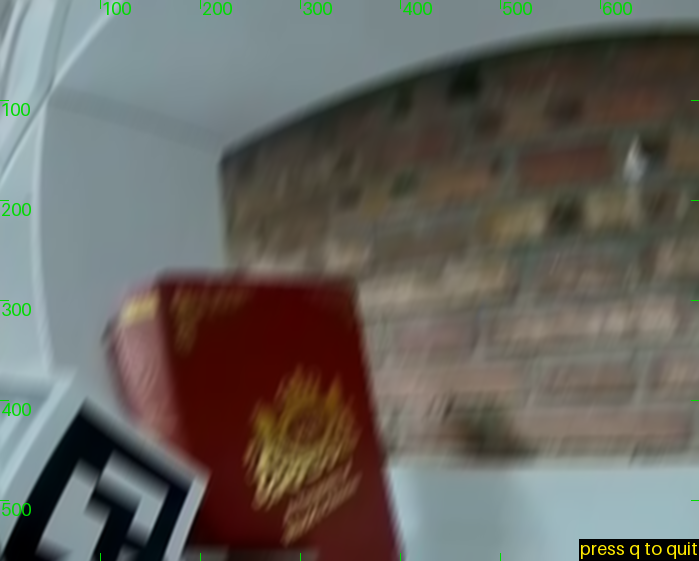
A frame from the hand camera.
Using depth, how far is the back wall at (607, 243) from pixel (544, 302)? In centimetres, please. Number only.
9.3
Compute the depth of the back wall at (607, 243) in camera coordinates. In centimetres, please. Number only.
33.5
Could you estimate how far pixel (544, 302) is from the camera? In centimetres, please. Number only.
36.5
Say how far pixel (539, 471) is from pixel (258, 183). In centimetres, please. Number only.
55.4
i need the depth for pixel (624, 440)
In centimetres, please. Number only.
30.0
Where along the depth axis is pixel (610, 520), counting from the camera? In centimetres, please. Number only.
24.1
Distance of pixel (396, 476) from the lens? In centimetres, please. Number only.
38.2
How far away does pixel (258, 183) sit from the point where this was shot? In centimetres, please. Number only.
59.3
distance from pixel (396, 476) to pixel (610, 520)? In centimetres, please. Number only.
24.4
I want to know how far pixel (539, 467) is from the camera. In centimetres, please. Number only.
30.1
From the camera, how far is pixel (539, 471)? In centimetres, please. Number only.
29.8
